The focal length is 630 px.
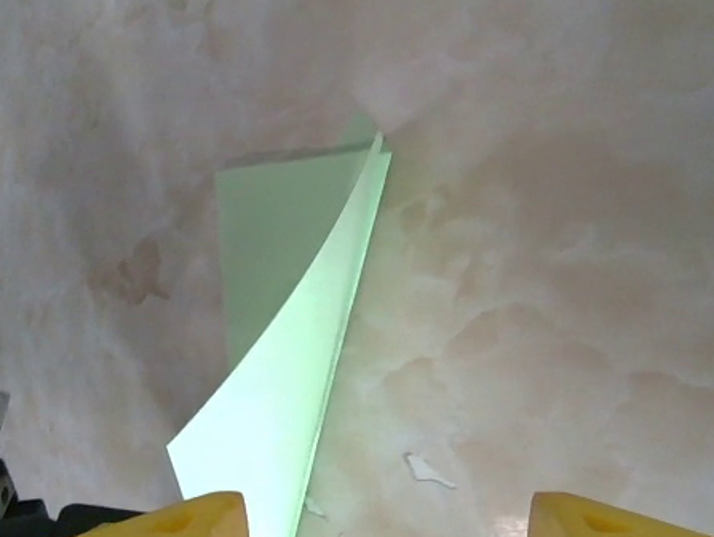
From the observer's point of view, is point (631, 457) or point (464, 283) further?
point (464, 283)

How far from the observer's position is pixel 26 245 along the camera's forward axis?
0.373 metres

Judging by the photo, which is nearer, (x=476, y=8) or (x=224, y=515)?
(x=224, y=515)

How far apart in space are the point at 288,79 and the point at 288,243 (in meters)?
0.050

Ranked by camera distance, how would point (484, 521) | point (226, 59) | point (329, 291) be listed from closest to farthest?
point (484, 521) → point (329, 291) → point (226, 59)

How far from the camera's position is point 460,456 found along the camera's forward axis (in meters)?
0.158

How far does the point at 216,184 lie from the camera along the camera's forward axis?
0.745 feet

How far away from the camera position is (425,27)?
15.7cm

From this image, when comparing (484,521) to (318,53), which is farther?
(318,53)

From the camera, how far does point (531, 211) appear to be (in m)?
0.139

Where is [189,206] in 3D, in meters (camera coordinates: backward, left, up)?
(-0.241, 0.063, 0.023)

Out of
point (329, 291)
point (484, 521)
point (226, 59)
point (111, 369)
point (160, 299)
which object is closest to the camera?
point (484, 521)

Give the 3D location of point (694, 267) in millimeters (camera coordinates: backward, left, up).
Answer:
(-115, -64, 0)

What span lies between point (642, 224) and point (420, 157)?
0.194ft

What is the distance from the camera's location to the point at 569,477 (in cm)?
13.6

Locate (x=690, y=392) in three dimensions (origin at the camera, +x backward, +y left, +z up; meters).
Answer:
(-0.117, -0.064, -0.024)

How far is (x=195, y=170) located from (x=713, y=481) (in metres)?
0.192

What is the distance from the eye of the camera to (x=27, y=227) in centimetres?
36.8

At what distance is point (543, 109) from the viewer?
13.5cm

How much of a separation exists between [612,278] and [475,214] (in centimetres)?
3.7

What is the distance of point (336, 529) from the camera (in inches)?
7.63

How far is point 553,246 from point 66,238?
0.272 metres
